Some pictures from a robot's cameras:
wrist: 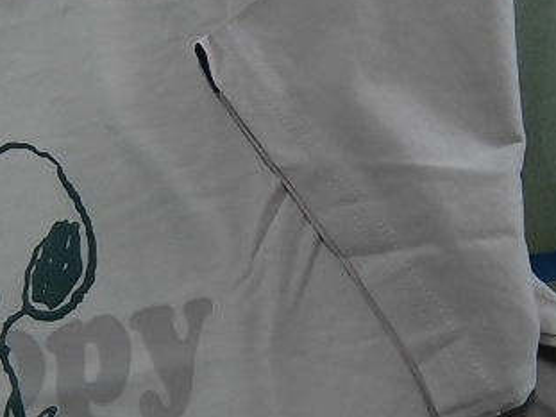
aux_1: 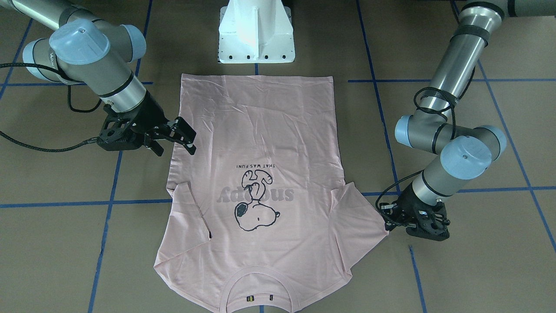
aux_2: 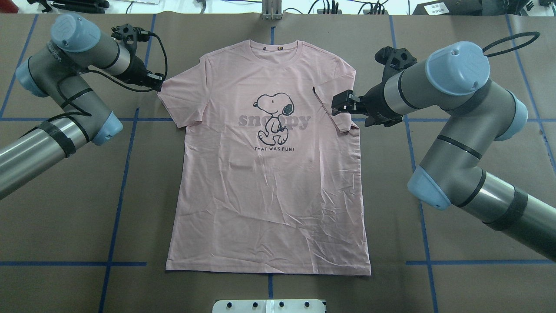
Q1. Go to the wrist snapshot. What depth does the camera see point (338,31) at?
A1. approx. 30.9 centimeters

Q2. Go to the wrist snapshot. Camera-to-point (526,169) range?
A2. approx. 28.5 centimeters

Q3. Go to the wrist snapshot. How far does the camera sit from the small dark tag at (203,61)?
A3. approx. 32.7 centimeters

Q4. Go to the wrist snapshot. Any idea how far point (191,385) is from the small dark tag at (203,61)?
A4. approx. 12.6 centimeters

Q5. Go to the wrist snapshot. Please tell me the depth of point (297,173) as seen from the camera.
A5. approx. 30.8 centimeters

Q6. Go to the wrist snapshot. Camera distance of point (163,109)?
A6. approx. 33.2 centimeters

